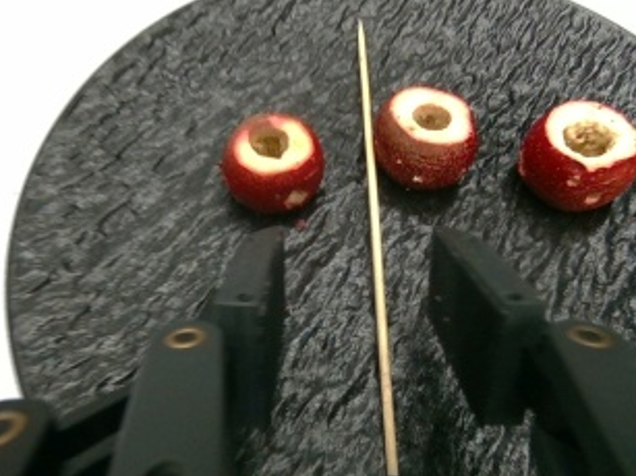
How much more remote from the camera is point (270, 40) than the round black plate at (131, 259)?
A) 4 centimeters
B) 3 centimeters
A) 4 centimeters
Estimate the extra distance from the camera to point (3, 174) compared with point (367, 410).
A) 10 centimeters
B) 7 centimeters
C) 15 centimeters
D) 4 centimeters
D) 4 centimeters
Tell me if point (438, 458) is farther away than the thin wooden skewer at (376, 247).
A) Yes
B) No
B) No
